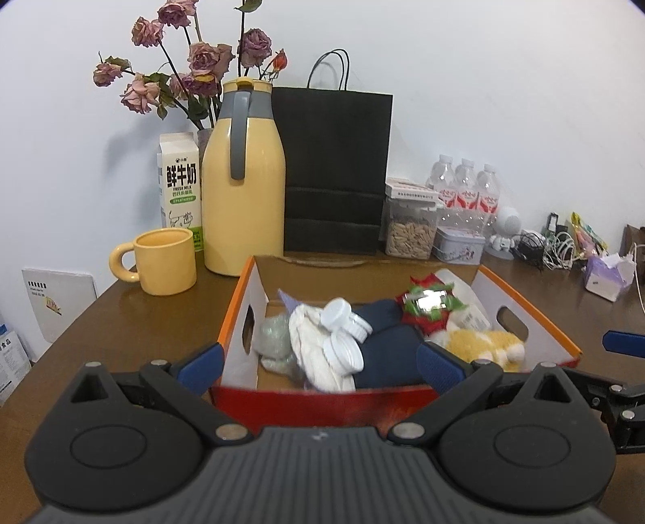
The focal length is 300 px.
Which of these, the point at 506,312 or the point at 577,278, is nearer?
the point at 506,312

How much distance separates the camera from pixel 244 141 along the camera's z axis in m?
0.38

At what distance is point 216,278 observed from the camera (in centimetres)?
46.9

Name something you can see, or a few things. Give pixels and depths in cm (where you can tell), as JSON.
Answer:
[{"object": "tin", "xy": [458, 243], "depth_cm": 60.4}, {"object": "red-green bow", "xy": [428, 302], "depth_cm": 28.3}, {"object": "white cloth", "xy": [310, 355], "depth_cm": 23.6}, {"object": "tissue pack", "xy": [606, 276]}, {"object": "yellow mug", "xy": [165, 262], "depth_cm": 38.7}, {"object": "cardboard box", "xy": [238, 298], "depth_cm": 27.2}]

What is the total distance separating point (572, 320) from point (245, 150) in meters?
0.62

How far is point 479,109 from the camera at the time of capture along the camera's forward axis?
24.44 inches

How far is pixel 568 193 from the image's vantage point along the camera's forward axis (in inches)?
27.54

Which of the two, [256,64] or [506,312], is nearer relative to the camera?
[506,312]

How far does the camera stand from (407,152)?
2.187 ft

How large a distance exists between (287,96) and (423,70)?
1.116 ft

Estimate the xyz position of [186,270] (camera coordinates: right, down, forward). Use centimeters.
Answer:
(-20.2, 1.2, 42.0)

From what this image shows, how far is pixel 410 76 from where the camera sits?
23.40 inches

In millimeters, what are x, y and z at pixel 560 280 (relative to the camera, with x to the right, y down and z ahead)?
(593, 42, 582)

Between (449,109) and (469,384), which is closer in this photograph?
(469,384)

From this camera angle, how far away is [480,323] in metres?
0.32

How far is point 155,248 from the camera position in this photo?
1.229 feet

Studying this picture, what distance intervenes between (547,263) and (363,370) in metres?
0.73

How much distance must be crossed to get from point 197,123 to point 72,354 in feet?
1.55
